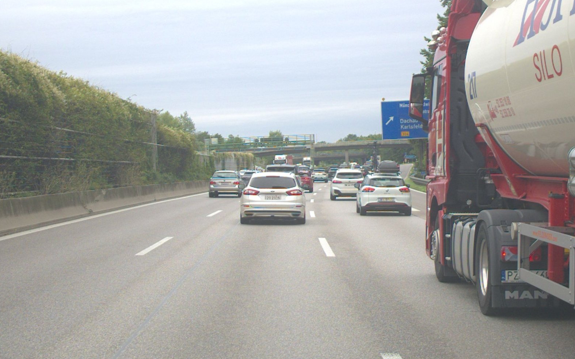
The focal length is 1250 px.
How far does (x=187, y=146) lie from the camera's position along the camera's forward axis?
76.9 meters

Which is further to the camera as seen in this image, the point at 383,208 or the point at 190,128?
the point at 190,128

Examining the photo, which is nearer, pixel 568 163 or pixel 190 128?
pixel 568 163

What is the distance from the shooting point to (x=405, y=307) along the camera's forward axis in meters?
13.9

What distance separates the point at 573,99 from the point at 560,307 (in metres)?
2.56

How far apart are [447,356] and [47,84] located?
2728 cm

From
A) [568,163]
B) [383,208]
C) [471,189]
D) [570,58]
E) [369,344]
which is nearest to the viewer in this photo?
[570,58]

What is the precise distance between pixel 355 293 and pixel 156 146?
161 ft

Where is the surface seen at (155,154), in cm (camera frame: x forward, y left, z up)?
(6062, 642, 123)

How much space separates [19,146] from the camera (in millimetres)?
33991

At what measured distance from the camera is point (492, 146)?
1523cm

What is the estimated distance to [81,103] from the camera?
42.7m

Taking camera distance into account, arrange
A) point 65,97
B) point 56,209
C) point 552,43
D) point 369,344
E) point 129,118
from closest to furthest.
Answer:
point 552,43 → point 369,344 → point 56,209 → point 65,97 → point 129,118

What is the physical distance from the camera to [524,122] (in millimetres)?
12090

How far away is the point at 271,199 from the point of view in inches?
1306

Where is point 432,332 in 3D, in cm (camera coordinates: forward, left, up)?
(1177, -136, -143)

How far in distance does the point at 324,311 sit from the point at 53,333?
3.18 m

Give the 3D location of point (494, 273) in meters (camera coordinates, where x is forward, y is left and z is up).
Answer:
(13.00, -2.15, -0.97)

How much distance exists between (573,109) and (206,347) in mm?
3613

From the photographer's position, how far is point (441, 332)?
11.8 metres

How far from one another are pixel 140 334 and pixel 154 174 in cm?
4911

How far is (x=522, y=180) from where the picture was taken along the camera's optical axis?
14116 millimetres

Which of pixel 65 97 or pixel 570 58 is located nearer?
pixel 570 58
